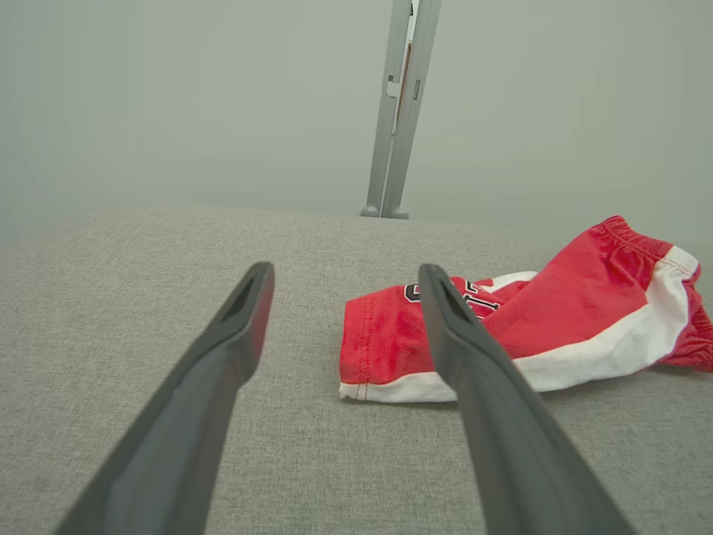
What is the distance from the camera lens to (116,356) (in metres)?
0.235

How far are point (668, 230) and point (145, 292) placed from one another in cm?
113.3

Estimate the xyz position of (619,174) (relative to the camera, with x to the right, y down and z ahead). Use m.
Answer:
(0.578, -0.204, 0.814)

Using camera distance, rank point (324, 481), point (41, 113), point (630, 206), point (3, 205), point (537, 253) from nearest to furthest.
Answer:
1. point (324, 481)
2. point (537, 253)
3. point (41, 113)
4. point (3, 205)
5. point (630, 206)

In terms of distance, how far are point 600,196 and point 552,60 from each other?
33.7 cm

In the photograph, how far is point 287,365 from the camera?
0.245 metres

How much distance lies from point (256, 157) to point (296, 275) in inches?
18.62

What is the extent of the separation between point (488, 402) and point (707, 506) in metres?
0.247

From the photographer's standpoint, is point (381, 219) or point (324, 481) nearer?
point (324, 481)

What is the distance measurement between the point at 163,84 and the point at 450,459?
2.390ft

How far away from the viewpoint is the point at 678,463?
0.224m

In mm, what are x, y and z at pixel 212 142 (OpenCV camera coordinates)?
(-282, -247, 688)

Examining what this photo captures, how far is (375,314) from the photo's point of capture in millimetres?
238

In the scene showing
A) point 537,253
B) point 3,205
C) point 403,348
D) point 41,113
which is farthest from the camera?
point 3,205

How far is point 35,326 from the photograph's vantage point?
0.249 m

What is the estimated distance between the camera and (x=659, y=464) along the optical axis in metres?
0.222

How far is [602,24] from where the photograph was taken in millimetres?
642

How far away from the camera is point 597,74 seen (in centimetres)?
69.0

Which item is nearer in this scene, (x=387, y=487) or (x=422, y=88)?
(x=387, y=487)

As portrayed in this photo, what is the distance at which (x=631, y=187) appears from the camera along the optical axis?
0.834 m

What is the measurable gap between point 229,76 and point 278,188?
0.228 m

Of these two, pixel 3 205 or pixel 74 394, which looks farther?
pixel 3 205

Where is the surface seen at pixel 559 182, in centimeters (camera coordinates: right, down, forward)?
(44.4, -18.7, 81.0)
